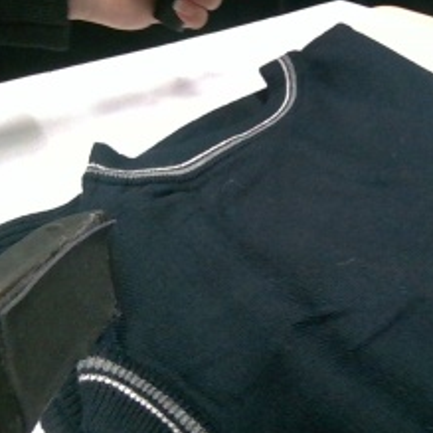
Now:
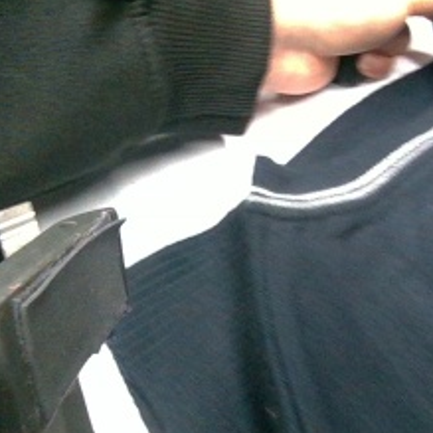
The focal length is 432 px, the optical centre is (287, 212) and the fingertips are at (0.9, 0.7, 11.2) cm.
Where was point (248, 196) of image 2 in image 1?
[86, 170]
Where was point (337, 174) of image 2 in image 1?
[164, 159]
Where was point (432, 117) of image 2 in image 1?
[248, 123]
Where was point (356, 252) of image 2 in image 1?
[163, 204]
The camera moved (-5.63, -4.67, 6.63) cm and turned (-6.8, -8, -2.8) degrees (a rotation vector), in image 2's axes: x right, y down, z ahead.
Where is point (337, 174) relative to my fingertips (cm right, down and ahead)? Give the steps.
Match in image 1: (164, 159)
Lens distortion: small
Corrected for the turn = (164, 159) rotated by (6.8, 8, 2.8) degrees = (229, 104)
Parallax in x = 229 - 337 = -108 px
Pixels from centre = 229 - 287 = -58 px
Depth = (focal length · move right - pixels from centre · move ahead) / parallax = (432 · (-5.63) - (-58) · 6.63) / (-108) = (-2432.16 - (-384.54)) / (-108) = -2047.62 / (-108) = 19.0 cm
Right of the camera = (x - centre x) · depth / focal length = (337 - 287) · 19.0 / 432 = 2.2 cm
Down from the camera = (y - centre y) · depth / focal length = (174 - 212) · 19.0 / 432 = -1.7 cm
From the fingertips = (right, down, depth) - fingertips = (2.2, -1.7, 19.0) - (0.9, 0.7, 11.2) = (1.3, -2.4, 7.8) cm
Between the fingers? no
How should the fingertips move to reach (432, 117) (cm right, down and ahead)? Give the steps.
Match in image 1: (248, 123)
Lens distortion: small
Corrected for the turn = (248, 123) rotated by (6.8, 8, 2.8) degrees = (314, 68)
Parallax in x = 314 - 432 = -118 px
Pixels from centre = 314 - 287 = 27 px
Depth = (focal length · move right - pixels from centre · move ahead) / parallax = (432 · (-5.63) - 27 · 6.63) / (-118) = (-2432.16 - 179.01) / (-118) = -2611.17 / (-118) = 22.1 cm
Right of the camera = (x - centre x) · depth / focal length = (432 - 287) · 22.1 / 432 = 7.4 cm
Down from the camera = (y - centre y) · depth / focal length = (117 - 212) · 22.1 / 432 = -4.9 cm
From the fingertips = (right, down, depth) - fingertips = (7.4, -4.9, 22.1) - (0.9, 0.7, 11.2) = (6.5, -5.6, 10.9) cm
Between the fingers? no
